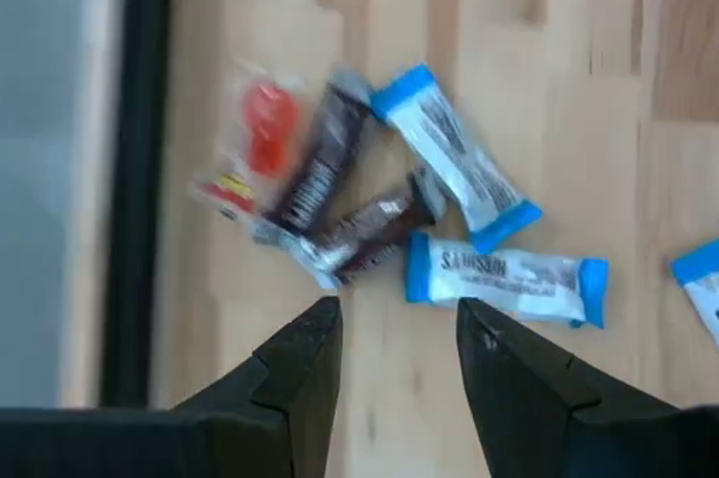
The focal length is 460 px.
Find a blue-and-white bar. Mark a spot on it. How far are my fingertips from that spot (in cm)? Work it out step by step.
Where the fingertips would meet: at (405, 321), depth: about 11.0 cm
Blue-and-white bar: at (504, 279), depth: about 20.4 cm
Ahead = object depth - fingertip depth = 20.4 - 11.0 = 9.4 cm
Right of the fingertips: about 5.3 cm
Down from the fingertips: about -0.2 cm
Distance = sqrt(ahead^2 + right^2 + down^2) = sqrt(9.4^2 + 5.3^2 + (-0.2)^2) = 10.8 cm
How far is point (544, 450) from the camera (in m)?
0.066
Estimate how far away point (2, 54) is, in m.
0.230
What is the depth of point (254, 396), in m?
0.061
